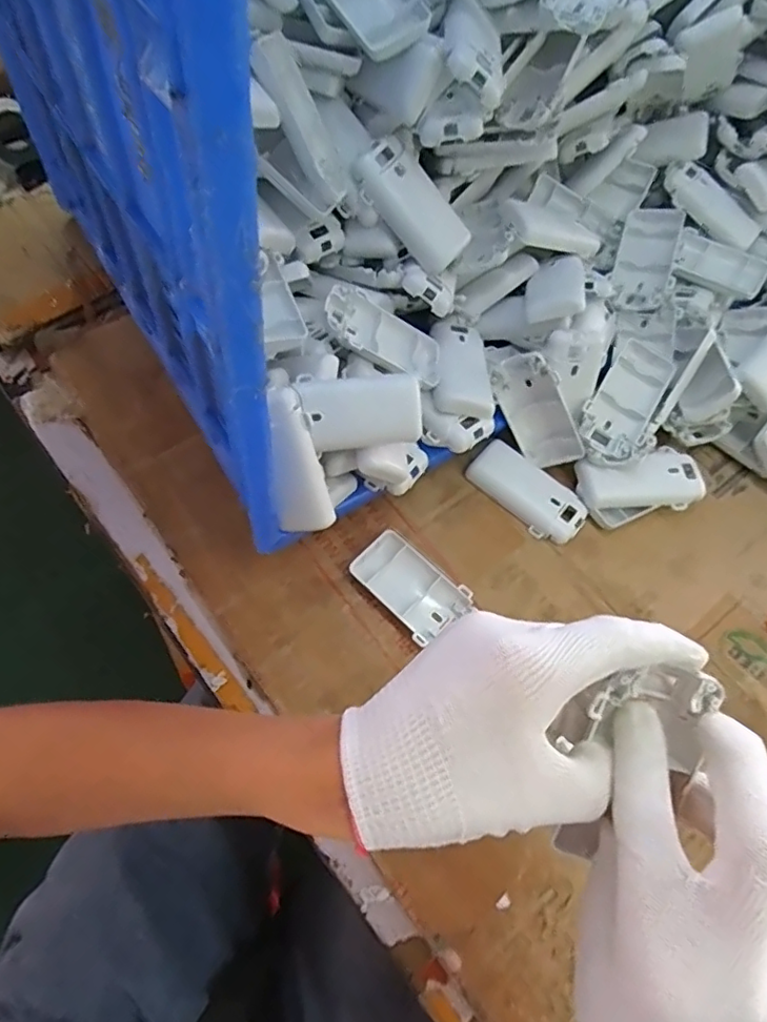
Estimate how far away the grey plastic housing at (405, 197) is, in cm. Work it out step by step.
Endpoints: (369, 149), (454, 262)
Physical span ≈ 10.1 cm
Span in pixels = √((454 - 369)² + (262 - 149)²) = 141 px
Focal length ≈ 600 px
Distance = focal length × physical span / span in pixels = 600 × 10.1 / 141 = 43.0 cm
